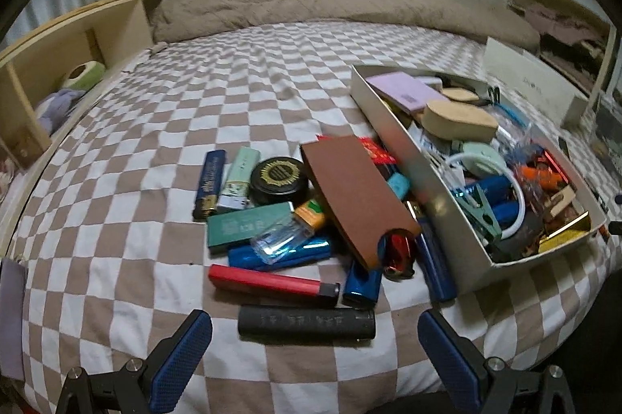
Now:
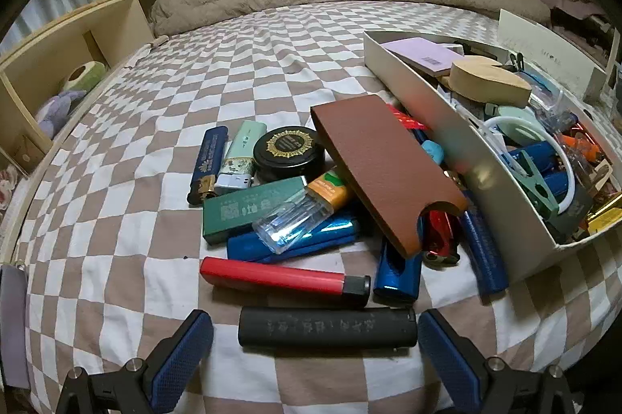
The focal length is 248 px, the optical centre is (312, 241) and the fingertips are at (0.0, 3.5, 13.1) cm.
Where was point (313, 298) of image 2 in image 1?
[296, 298]
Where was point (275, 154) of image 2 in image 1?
[268, 182]
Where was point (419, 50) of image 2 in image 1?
[399, 86]
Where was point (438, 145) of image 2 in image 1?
[405, 177]
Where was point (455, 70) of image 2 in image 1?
[427, 110]
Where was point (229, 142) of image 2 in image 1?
[227, 165]
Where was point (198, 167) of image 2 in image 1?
[201, 186]
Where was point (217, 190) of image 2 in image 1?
[219, 209]
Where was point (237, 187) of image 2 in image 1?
[236, 208]
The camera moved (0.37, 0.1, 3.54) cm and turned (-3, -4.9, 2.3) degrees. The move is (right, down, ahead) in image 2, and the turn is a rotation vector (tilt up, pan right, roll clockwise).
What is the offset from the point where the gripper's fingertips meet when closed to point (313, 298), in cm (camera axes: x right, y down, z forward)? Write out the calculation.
Same point in image 1: (296, 298)
Lens distortion: small
Corrected for the turn = (296, 298) rotated by (3, 4.9, -2.3) degrees = (319, 285)
Parallax in y = 285 − 298 = -13 px
Pixels from centre = 285 − 241 = 44 px
Depth = (focal length × move down − pixels from centre × move ahead) / parallax = (248 × 0.1 − 44 × 3.54) / (-13) = (24.8 − 155.76) / (-13) = -130.96 / (-13) = 10.1 cm
Right of the camera = (x − centre x) × depth / focal length = (313 − 312) × 10.1 / 248 = 0.0 cm
Down from the camera = (y − centre y) × depth / focal length = (298 − 241) × 10.1 / 248 = 2.3 cm
From the fingertips = (right, down, depth) − fingertips = (0.0, 2.3, 10.1) − (0.0, 3.5, 13.1) = (0.0, -1.2, -3.0) cm
If I closed now, would that point be between the fingertips? no
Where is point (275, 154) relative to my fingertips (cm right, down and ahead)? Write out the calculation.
Same point in image 1: (268, 182)
Lens distortion: too large to triangulate
Depth ≈ 15.0 cm
Right of the camera ≈ -2.4 cm
Down from the camera ≈ -5.5 cm
From the fingertips = (right, down, depth) − fingertips = (-2.4, -5.5, 15.0) − (0.0, 3.5, 13.1) = (-2.4, -9.0, 1.9) cm
If I closed now, would that point be between the fingertips? no
